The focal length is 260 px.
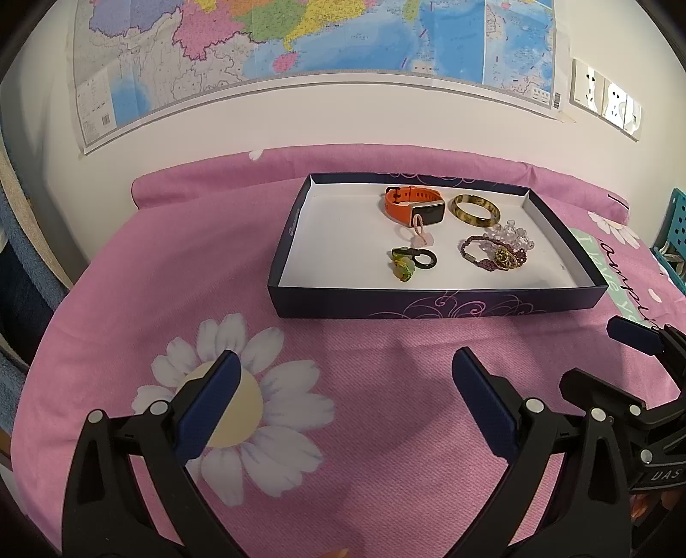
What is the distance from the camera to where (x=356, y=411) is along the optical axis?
0.137m

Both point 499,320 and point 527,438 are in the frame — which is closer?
point 527,438

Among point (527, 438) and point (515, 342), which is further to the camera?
point (515, 342)

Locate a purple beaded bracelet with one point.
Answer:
[493,256]

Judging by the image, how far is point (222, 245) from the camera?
0.248m

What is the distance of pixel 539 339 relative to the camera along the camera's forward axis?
16.0cm

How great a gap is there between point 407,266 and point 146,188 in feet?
1.522

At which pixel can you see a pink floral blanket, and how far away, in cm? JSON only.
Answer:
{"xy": [364, 364], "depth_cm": 15.8}

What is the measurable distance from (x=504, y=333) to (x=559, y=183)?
368 millimetres

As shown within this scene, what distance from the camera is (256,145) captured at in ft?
1.158

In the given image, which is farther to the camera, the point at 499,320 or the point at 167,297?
the point at 167,297

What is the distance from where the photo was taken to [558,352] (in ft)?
0.486

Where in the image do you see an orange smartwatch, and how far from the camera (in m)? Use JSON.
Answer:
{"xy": [413, 205], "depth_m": 0.244}

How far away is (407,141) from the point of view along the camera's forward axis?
343mm

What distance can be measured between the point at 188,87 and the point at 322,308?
1.319ft

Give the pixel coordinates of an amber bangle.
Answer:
(474, 208)

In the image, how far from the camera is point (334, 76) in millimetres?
283

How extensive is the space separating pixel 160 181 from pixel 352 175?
344mm

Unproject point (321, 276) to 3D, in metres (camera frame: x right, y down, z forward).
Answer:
(-0.019, 0.000, 0.212)

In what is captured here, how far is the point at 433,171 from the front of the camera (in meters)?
0.346

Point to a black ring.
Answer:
(425,259)

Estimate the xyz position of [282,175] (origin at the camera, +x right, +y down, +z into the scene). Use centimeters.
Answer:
(-9.2, -14.9, 35.9)

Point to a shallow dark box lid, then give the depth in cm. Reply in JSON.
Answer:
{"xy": [432, 302], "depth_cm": 16.7}
